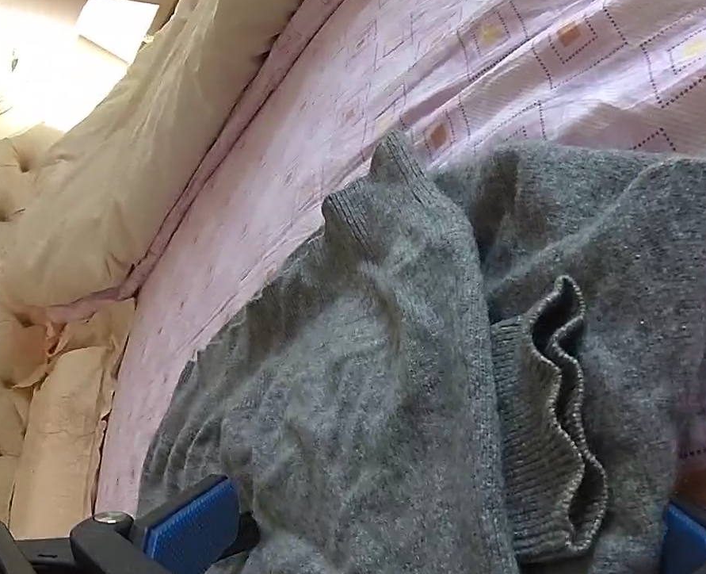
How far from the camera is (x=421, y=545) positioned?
0.162 metres

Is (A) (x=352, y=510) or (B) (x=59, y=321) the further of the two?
(B) (x=59, y=321)

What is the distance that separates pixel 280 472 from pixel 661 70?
0.221m

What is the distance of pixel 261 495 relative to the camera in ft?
0.865

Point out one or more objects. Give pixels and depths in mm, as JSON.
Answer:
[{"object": "frilled ribbed cuff", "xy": [553, 413], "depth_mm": 132}]

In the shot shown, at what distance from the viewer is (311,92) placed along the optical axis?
19.21 inches

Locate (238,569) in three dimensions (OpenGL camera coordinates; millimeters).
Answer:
(-62, -140, -271)

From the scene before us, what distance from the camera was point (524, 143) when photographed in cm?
19.5

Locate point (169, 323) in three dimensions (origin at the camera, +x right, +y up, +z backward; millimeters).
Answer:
(-208, -37, -650)

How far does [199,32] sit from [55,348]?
748 mm

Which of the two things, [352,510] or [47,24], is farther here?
[47,24]

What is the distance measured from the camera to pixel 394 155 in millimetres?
254

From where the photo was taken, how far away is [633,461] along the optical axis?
115mm

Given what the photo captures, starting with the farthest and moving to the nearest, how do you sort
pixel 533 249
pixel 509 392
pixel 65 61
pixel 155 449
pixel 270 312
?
1. pixel 65 61
2. pixel 155 449
3. pixel 270 312
4. pixel 533 249
5. pixel 509 392

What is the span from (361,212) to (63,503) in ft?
2.694

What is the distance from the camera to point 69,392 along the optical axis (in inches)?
36.06

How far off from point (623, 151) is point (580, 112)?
2.9cm

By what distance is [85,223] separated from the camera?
3.082 feet
